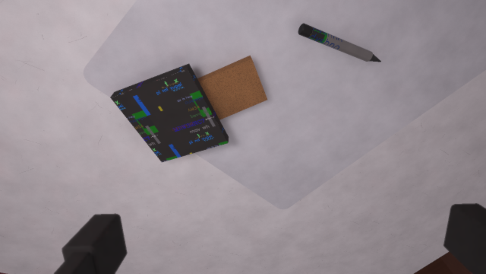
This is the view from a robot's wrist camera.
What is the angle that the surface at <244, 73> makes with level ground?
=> Around 0 degrees.
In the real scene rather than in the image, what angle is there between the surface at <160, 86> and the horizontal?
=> Around 10 degrees.
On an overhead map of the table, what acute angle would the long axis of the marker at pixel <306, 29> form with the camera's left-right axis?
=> Around 22 degrees.
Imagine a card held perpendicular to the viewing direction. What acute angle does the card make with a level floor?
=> Around 36 degrees.
